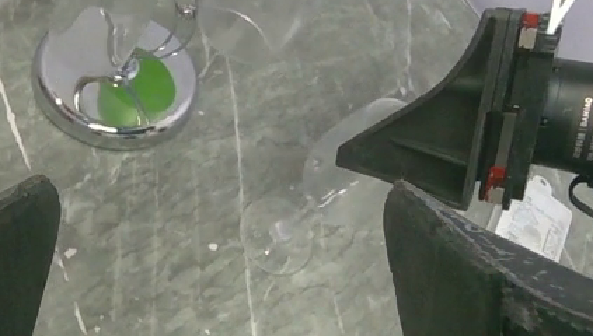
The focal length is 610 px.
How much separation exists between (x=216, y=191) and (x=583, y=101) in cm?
31.0

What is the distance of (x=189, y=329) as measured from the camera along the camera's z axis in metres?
0.454

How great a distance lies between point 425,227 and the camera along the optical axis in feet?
0.394

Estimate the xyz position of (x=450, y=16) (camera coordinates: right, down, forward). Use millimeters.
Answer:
(197, -197, 785)

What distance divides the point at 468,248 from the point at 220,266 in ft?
1.315

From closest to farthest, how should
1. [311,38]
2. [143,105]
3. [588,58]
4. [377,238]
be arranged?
1. [143,105]
2. [377,238]
3. [311,38]
4. [588,58]

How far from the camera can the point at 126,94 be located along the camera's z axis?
0.512 meters

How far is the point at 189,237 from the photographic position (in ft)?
1.606

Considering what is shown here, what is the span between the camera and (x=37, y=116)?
485 mm

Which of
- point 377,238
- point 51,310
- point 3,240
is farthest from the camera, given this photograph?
point 377,238

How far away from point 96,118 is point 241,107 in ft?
0.470

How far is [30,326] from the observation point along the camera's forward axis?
130mm

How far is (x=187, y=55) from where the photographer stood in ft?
1.827

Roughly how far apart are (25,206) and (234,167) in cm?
41.7

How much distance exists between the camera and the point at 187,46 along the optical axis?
584 millimetres

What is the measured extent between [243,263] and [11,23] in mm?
298

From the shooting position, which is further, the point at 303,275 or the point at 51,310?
the point at 303,275

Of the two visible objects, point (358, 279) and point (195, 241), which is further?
point (358, 279)

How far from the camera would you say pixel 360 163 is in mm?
344

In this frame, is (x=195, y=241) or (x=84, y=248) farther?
(x=195, y=241)

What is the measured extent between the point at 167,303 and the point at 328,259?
0.147 m

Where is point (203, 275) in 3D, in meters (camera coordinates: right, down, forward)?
(-0.074, 0.083, 0.479)

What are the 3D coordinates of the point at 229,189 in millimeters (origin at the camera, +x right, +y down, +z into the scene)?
(-59, 18, 526)
